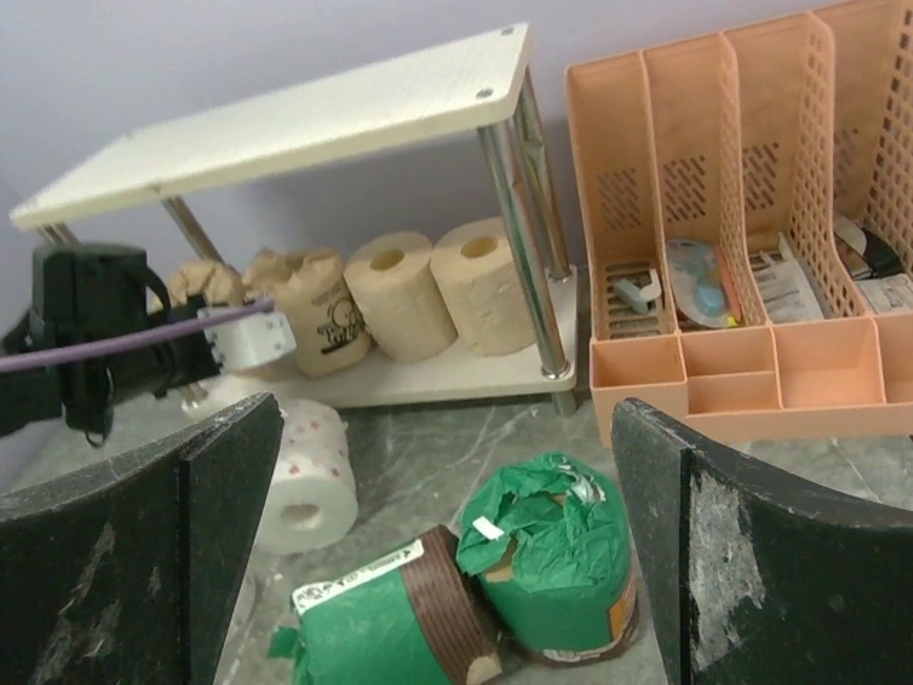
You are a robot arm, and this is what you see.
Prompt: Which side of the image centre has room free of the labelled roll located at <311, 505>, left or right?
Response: right

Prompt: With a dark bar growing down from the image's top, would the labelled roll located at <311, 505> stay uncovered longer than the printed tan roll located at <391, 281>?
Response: yes

